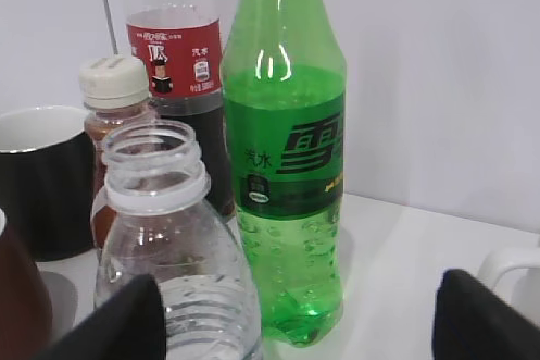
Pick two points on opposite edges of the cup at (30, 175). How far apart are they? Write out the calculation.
Actual size ≈ 12.2 cm
Edge pixels: (17, 111), (49, 260)
Size in pixels = √((49 − 17)² + (260 − 111)²) = 152 px
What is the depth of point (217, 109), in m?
0.38
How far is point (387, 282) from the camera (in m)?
0.36
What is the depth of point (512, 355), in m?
0.08
